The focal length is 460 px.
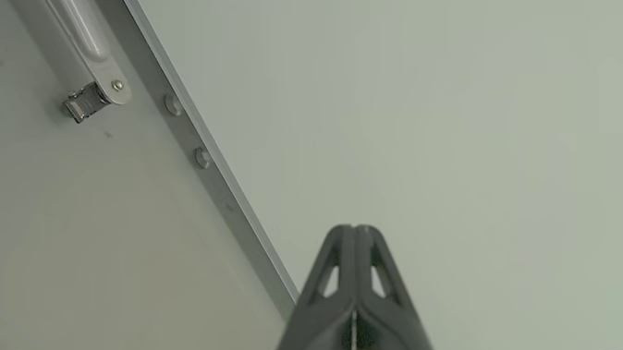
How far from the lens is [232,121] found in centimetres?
70.9

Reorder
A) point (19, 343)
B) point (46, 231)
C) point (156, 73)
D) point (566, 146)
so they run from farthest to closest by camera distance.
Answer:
point (156, 73) > point (566, 146) > point (46, 231) > point (19, 343)

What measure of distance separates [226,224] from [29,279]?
1.234ft

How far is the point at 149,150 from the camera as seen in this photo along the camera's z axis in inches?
28.19

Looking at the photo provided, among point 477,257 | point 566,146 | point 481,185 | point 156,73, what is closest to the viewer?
point 566,146

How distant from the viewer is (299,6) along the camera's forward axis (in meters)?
0.60

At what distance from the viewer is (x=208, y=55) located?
667 millimetres

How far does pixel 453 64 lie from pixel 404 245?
30.0 centimetres

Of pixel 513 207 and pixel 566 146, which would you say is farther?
pixel 513 207

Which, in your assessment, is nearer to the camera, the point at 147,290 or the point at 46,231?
the point at 46,231

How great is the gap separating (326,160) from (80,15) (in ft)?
1.20

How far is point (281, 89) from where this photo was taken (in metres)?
0.66

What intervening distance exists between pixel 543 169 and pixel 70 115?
641mm

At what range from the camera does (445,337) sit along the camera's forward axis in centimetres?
81.1

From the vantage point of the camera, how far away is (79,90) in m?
0.61

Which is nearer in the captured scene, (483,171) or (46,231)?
(46,231)

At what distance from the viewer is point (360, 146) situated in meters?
0.67

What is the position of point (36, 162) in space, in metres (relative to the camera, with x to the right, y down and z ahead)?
(-0.322, -0.014, 0.546)

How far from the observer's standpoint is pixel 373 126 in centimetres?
65.3

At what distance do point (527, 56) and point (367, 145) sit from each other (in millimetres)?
241

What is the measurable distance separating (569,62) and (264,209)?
1.637ft

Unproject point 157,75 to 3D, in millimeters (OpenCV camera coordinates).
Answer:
(-253, -164, 780)

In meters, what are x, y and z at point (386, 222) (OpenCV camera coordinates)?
(0.124, 0.077, 0.723)
